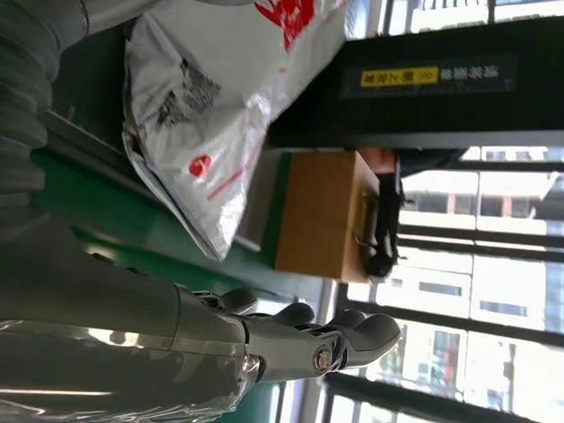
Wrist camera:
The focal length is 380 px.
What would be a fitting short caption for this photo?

Robot hand near parcels

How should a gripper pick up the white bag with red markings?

Pinch a fold of it gently

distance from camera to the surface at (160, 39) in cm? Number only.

29.0

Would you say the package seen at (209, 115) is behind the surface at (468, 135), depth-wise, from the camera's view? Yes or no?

no

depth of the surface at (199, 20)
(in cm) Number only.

29.7

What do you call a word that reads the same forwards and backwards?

A palindrome

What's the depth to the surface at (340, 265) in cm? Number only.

59.6

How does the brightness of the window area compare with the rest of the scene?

The window area is very bright and washed out, while much of the rest is darker.

